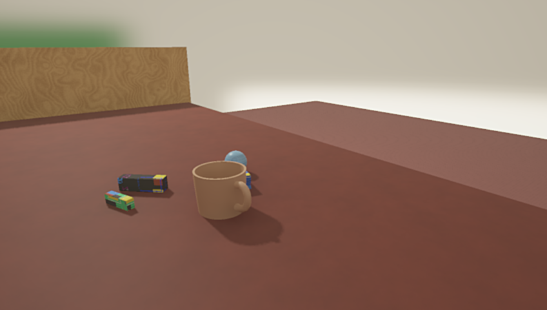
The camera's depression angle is 18 deg.
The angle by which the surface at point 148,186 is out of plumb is 0 deg.
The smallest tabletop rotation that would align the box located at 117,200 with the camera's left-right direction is 30 deg.
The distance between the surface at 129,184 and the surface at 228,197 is 207 mm.
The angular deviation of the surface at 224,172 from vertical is 3 deg.
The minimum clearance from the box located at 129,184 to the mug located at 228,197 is 85 mm.
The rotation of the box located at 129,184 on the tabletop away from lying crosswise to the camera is 6 deg.
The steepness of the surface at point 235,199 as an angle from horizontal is 86 deg.
